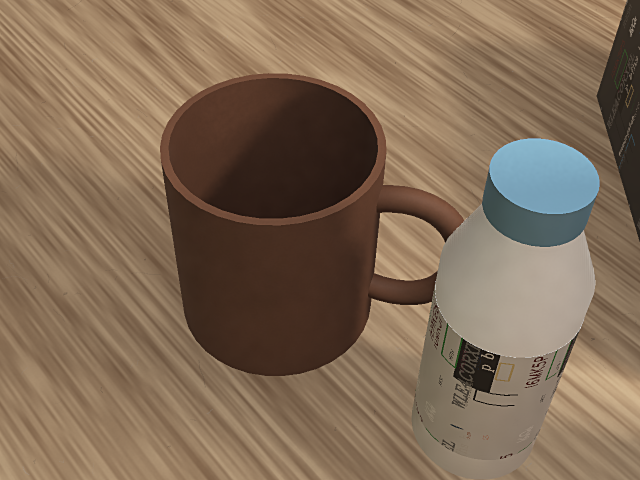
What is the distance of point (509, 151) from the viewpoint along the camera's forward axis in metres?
0.251

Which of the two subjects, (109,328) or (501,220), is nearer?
(501,220)

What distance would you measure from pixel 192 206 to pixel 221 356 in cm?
8.2

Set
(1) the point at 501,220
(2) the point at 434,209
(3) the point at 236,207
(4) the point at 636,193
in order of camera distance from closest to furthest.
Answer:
(1) the point at 501,220
(2) the point at 434,209
(3) the point at 236,207
(4) the point at 636,193

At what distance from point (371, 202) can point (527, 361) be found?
7.8 cm

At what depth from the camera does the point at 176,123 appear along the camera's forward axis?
0.323m

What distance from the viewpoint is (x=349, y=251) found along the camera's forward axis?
0.316 m

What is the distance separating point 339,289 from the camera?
328 millimetres

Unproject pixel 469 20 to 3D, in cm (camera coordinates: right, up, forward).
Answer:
(8.8, 12.9, 52.3)

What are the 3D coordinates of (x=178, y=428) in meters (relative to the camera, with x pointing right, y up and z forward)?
(-0.054, -0.072, 0.339)

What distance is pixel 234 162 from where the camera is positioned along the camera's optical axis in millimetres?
368

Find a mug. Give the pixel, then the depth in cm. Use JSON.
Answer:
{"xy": [291, 265], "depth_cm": 30.6}

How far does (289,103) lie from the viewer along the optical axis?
350 millimetres

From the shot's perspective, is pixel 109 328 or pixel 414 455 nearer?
pixel 414 455

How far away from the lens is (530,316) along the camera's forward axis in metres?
0.257

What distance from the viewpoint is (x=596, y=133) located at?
18.03 inches

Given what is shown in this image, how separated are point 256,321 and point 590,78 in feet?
0.861

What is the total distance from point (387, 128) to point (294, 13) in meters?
0.113
